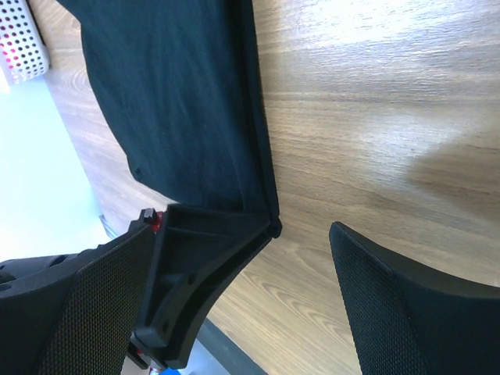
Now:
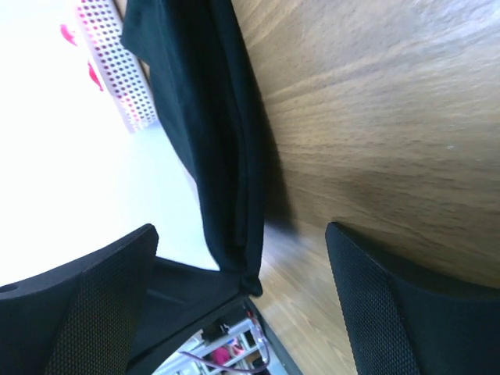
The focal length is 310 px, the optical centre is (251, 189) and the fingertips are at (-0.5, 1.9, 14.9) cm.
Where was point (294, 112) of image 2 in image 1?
[294, 110]
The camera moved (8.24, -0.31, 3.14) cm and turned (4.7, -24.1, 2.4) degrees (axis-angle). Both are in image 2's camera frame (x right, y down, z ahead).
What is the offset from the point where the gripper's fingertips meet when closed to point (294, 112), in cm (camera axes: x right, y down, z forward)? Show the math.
Same point in image 1: (294, 110)
Lens distortion: small
Without the rotation = (294, 110) rotated by (-4.7, 24.1, -2.4) degrees = (439, 121)
Parallax in x = 439 - 294 = 145 px
Pixels from centre = 439 - 251 = 188 px
Depth = (focal length · move right - pixels from centre · move ahead) / parallax = (310 · 8.24 - 188 · 3.14) / 145 = (2554.4 - 590.32) / 145 = 1964.08 / 145 = 13.5 cm
Right of the camera = (x - centre x) · depth / focal length = (294 - 251) · 13.5 / 310 = 1.9 cm
Down from the camera = (y - centre y) · depth / focal length = (112 - 189) · 13.5 / 310 = -3.4 cm
Offset = (right, down, depth) - fingertips = (1.9, -3.4, 13.5) - (-0.5, 1.9, 14.9) = (2.4, -5.3, -1.4) cm
Would closing now pinch that exact spot? no
